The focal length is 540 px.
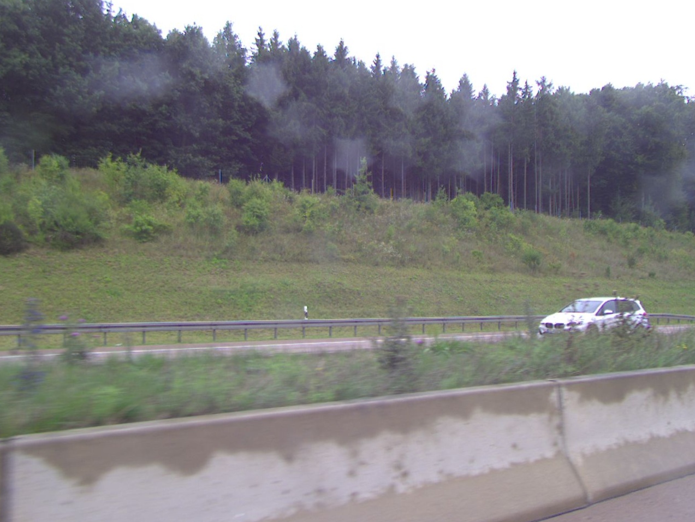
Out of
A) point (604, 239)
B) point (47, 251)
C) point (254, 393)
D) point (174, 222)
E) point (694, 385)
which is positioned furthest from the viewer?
point (604, 239)

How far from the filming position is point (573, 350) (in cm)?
472

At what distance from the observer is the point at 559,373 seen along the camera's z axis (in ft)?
14.4

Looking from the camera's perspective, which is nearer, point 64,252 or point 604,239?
point 64,252

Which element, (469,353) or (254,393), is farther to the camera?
(469,353)

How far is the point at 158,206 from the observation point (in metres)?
37.5

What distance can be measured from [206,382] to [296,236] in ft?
120

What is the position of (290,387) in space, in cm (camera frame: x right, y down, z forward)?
(-34, 72, 315)

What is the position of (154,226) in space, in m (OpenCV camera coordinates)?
(-12.23, -2.11, 33.76)

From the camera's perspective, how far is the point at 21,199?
29603mm

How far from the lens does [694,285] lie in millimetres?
58094

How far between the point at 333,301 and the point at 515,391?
27.4 m

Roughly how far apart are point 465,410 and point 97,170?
143 ft

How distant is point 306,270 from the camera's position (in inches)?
1346

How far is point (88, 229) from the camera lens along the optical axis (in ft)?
99.3

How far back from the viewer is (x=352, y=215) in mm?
47115

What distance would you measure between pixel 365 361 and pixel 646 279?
194 ft

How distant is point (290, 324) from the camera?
2677 centimetres

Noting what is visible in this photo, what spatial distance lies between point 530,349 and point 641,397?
1080 millimetres

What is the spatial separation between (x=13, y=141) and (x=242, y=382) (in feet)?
154

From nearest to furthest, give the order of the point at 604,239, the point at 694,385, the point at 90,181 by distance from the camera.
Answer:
the point at 694,385 < the point at 90,181 < the point at 604,239

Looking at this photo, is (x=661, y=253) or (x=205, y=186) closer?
(x=205, y=186)

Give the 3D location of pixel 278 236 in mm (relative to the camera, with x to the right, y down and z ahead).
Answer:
(-4991, -1692, 38739)
